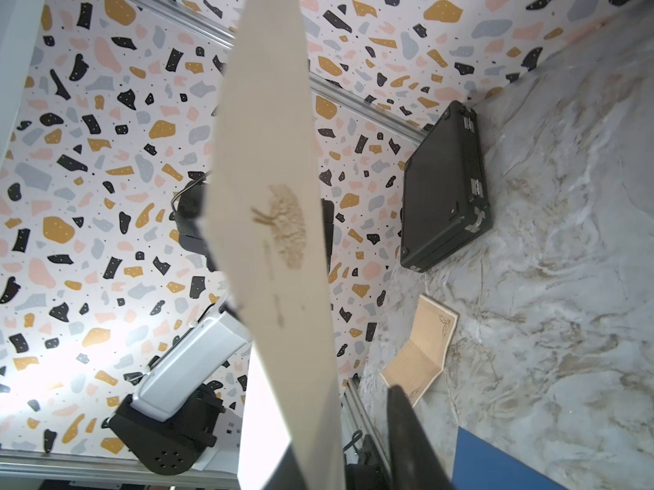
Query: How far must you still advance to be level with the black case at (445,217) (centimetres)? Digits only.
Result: 38.6
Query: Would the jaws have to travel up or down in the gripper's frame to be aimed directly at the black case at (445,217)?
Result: down
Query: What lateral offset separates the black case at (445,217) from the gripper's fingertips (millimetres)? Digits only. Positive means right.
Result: 142
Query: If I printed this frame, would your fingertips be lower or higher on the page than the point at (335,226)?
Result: lower
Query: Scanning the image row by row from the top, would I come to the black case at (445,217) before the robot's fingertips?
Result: yes
